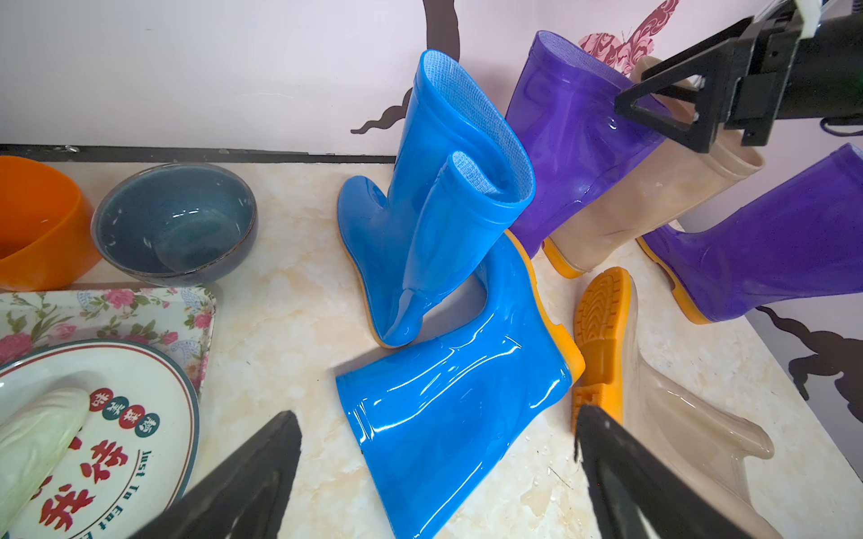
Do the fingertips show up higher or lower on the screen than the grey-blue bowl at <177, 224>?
The fingertips are lower in the image.

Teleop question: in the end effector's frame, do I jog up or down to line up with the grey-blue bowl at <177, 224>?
Move the gripper down.

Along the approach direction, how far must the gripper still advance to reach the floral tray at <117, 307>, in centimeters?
19.6 centimeters or so.

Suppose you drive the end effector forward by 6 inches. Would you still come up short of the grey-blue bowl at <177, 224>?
yep

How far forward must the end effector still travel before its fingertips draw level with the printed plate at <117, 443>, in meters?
About 0.104 meters along the axis.

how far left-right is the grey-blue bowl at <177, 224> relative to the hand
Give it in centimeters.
About 30.3 centimeters to the left.

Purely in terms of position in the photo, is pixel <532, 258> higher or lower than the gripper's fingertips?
In the photo, pixel <532, 258> appears higher than the gripper's fingertips.

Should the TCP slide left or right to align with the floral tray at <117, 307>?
The floral tray at <117, 307>? left.

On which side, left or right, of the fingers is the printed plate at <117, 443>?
Confirmed: left.

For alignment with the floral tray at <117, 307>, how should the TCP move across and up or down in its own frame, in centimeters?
To center the floral tray at <117, 307> on the tool axis, the gripper moves 33.0 centimeters to the left and 9.7 centimeters down.

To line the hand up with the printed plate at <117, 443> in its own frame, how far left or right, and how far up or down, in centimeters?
Move 27.8 centimeters to the left and 16.6 centimeters down.

